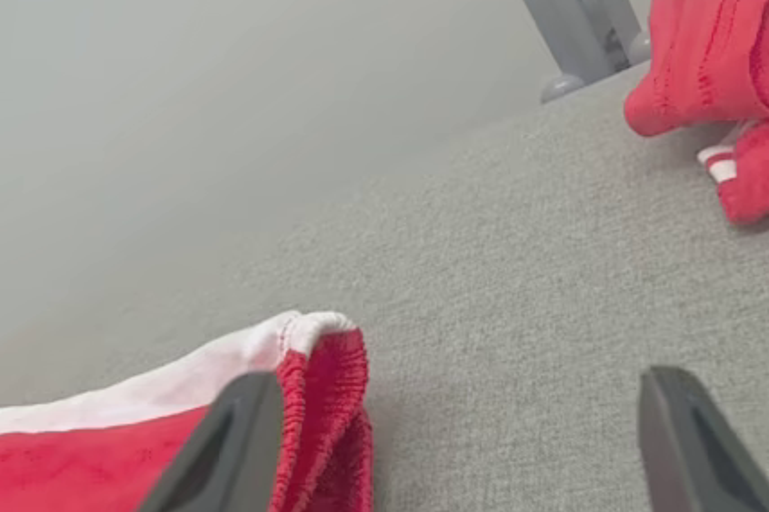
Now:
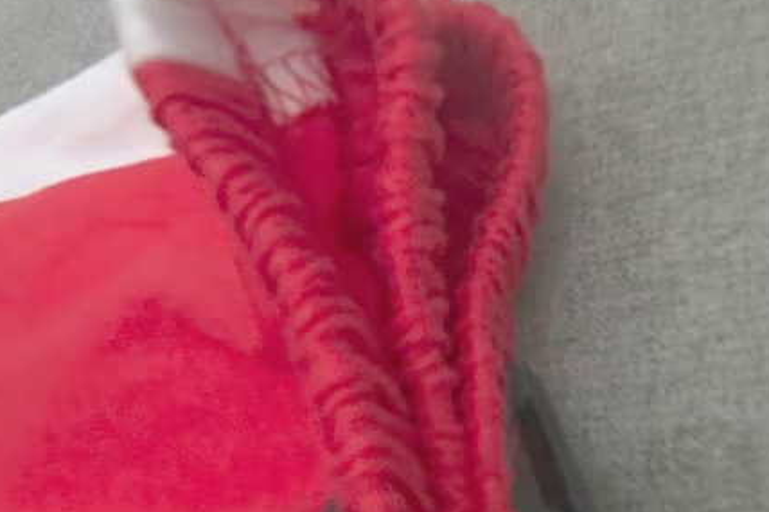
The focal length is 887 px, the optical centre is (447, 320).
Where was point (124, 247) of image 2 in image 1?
[104, 502]
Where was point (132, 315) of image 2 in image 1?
out of view
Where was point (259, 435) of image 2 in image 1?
out of view
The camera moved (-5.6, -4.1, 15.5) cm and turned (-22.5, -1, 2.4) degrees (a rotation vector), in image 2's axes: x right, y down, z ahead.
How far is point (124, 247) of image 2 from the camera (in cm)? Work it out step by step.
Same point in image 1: (104, 502)
Lens distortion: small
With the camera's turn undone = (104, 502) rotated by (22.5, 1, -2.4) degrees = (124, 163)
Shift in y = 163 − 247 = -84 px
Pixels from centre = 163 − 320 = -157 px
Depth = (focal length × move down − pixels from centre × move ahead) ÷ shift = (887 × (-4.1) − (-157) × 15.5) ÷ (-84) = (-3636.7 − (-2433.5)) ÷ (-84) = -1203.2 ÷ (-84) = 14.3 cm
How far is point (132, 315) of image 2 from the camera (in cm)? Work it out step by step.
Same point in image 1: out of view, so can't triangulate
Estimated depth ≈ 13.2 cm
